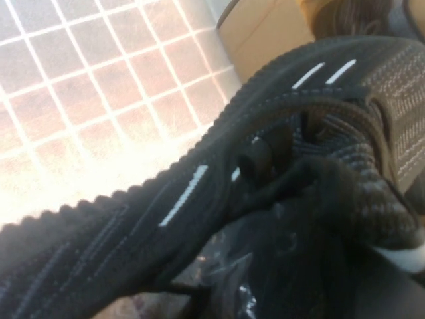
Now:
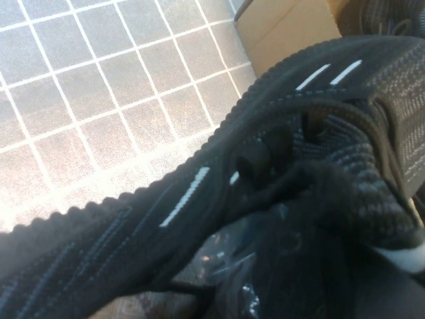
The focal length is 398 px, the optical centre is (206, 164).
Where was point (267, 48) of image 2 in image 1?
[248, 53]
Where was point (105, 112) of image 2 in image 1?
[98, 118]
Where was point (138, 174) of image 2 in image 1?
[131, 175]
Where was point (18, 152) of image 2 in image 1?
[17, 158]
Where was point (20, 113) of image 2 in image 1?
[19, 121]
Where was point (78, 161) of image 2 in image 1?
[73, 164]
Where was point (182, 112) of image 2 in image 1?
[170, 115]
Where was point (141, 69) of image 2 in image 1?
[131, 76]
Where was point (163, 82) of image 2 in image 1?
[151, 87]
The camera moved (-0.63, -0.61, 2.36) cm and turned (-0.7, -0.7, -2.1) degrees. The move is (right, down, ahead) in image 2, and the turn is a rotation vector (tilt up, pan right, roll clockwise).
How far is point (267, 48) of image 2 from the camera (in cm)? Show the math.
In image 1: (248, 53)
Lens distortion: small
Corrected for the turn = (248, 53) rotated by (0.7, 0.7, 2.1) degrees = (257, 49)
Shift in x = 257 − 267 = -10 px
Pixels from centre = 257 − 206 = 51 px
Depth = (focal length × move right − pixels from centre × move ahead) ÷ shift = (398 × (-0.63) − 51 × 2.36) ÷ (-10) = (-250.74 − 120.36) ÷ (-10) = -371.1 ÷ (-10) = 37.1 cm
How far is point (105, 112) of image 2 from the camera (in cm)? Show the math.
In image 1: (98, 118)
Lens distortion: small
Corrected for the turn = (98, 118) rotated by (0.7, 0.7, 2.1) degrees = (105, 109)
Shift in y = 109 − 112 = -3 px, too small to triangulate
Depth by eye ≈ 35.7 cm
